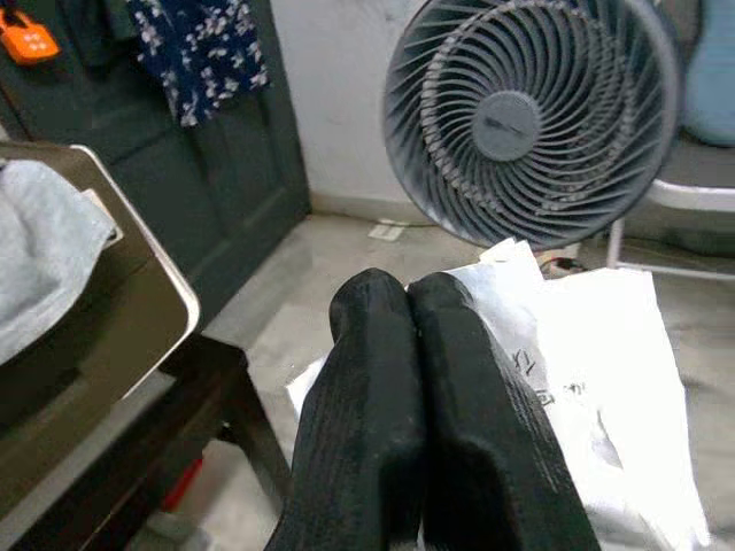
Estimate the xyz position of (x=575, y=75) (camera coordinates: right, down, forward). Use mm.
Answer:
(174, -165, 381)

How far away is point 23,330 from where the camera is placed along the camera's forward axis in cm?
31.4

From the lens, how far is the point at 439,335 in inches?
2.84

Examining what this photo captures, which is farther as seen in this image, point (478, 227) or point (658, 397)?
point (478, 227)

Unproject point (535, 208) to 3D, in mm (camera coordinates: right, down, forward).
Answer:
(162, -63, 441)

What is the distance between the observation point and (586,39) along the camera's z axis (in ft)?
1.207

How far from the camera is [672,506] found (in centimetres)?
9.1

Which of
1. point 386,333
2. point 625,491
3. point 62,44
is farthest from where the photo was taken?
point 62,44

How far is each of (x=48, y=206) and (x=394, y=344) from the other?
377mm

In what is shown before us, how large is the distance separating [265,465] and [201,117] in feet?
2.265

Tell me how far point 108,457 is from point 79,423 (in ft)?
0.399

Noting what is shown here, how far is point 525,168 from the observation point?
42.8cm

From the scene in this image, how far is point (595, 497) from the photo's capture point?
3.52 inches

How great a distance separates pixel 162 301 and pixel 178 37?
689mm

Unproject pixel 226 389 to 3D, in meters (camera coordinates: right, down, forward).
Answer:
(-0.166, 0.138, 0.556)

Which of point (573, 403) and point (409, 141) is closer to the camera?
point (573, 403)

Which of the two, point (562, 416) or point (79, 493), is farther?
point (79, 493)

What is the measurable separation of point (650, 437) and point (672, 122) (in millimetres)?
355

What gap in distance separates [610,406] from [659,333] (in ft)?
0.080

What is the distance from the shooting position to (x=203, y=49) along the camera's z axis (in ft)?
3.400

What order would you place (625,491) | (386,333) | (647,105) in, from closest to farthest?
1. (386,333)
2. (625,491)
3. (647,105)

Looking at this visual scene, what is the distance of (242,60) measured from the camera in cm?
110.7

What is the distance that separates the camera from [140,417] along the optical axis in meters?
0.517
